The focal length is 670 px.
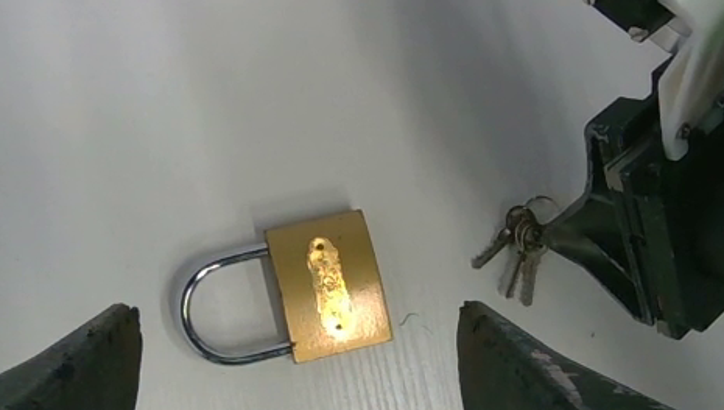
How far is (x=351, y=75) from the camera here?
1.182ft

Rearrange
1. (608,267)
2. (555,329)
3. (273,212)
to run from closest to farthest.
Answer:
(608,267) < (273,212) < (555,329)

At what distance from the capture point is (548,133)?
0.380m

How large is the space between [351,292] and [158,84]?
5.62 inches

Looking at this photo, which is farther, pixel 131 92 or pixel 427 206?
pixel 427 206

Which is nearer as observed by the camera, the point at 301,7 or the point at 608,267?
the point at 608,267

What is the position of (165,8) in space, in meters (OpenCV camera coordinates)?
(-0.102, -0.101, 0.344)

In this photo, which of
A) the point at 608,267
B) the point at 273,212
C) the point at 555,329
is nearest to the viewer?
the point at 608,267

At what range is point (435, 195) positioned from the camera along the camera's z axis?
360mm

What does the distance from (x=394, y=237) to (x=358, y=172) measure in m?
0.039

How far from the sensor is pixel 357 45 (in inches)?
14.31

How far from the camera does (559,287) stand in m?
0.368

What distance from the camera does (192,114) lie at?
33.9 centimetres

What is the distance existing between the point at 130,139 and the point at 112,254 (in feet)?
0.191

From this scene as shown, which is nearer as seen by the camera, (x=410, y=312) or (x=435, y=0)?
(x=410, y=312)

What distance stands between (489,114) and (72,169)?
0.720ft

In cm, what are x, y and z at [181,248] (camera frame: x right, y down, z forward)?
(-9.0, 2.2, 32.7)

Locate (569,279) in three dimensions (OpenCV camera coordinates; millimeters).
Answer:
(110, 40, 370)

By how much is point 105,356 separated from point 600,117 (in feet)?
0.667

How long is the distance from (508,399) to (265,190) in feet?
0.796

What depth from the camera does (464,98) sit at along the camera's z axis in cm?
37.2

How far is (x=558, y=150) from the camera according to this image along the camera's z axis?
1.245 feet

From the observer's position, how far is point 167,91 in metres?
0.338
